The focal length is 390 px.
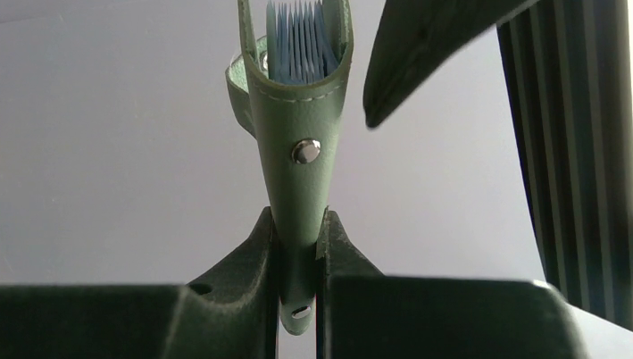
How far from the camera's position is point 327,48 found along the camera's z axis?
0.291 ft

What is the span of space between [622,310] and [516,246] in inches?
74.61

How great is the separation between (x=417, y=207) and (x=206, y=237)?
40.7 centimetres

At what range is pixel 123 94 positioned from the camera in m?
0.591

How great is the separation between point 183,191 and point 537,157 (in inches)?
86.62

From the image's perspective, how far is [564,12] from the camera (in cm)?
180.8

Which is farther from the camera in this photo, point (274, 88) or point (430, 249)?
point (430, 249)

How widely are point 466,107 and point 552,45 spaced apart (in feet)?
5.104

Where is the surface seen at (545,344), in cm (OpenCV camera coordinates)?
(1.8, 1.3, 3.1)

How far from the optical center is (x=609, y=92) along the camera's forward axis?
1782 millimetres

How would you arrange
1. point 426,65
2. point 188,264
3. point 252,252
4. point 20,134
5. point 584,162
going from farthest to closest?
point 584,162
point 188,264
point 20,134
point 252,252
point 426,65

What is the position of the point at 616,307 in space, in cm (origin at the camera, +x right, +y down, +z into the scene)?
(170.8, 72.9, 216.7)

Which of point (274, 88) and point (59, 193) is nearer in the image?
point (274, 88)

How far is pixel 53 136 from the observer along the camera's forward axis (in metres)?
0.574

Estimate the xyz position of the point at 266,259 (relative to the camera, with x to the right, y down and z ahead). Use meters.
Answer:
(-0.012, 0.019, 0.091)

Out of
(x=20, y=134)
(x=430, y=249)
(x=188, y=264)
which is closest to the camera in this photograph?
(x=20, y=134)

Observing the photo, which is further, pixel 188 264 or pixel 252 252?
pixel 188 264

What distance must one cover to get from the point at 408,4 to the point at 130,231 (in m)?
0.650

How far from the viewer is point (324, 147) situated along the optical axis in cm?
8.9

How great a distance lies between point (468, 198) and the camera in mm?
808

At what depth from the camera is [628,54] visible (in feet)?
5.439

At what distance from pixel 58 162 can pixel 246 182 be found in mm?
283

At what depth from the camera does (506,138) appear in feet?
2.658
